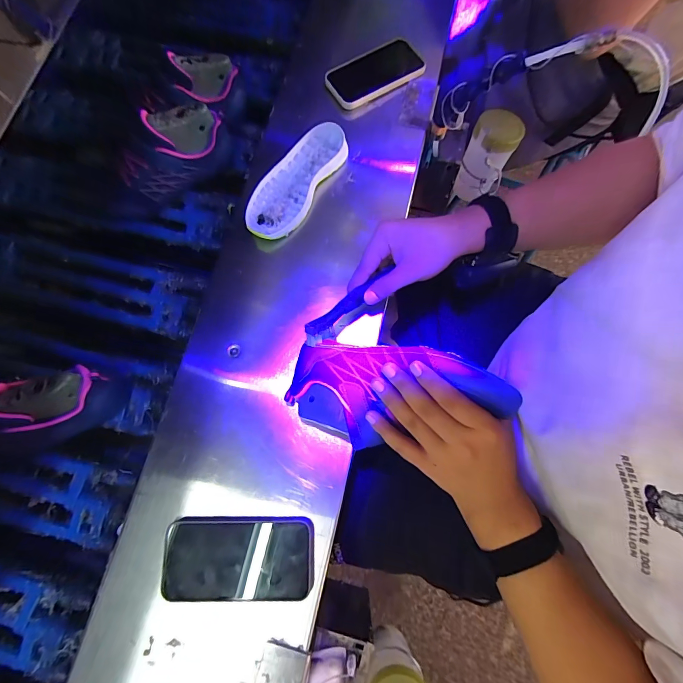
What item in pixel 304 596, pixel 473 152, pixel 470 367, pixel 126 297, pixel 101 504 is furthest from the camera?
pixel 473 152

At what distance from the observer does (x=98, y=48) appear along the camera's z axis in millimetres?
649

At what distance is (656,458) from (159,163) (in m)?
0.628

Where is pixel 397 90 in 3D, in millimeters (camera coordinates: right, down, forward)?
(89, -398, 563)

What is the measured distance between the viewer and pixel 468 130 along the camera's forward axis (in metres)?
0.594

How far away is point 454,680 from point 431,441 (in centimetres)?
116.2

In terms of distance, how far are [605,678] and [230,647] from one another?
1.137ft

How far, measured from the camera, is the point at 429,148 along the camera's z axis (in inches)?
22.97

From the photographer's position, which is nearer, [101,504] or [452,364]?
[452,364]

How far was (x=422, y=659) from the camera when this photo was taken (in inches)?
40.16

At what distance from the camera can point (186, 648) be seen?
0.383 meters

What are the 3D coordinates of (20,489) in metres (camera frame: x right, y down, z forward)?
(-0.424, 0.196, 0.468)

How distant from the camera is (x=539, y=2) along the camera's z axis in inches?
25.65

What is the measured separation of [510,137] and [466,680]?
137.3 centimetres

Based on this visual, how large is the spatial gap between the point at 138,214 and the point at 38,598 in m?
0.526

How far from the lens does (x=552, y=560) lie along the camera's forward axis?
318mm

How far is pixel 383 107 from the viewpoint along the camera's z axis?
565 mm

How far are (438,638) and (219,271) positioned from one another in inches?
46.80

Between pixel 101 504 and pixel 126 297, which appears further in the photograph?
pixel 126 297

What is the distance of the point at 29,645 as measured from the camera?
41.9 centimetres

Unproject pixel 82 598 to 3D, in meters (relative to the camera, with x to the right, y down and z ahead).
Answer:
(-0.319, 0.316, 0.436)

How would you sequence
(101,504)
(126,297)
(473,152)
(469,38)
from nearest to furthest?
1. (101,504)
2. (126,297)
3. (473,152)
4. (469,38)
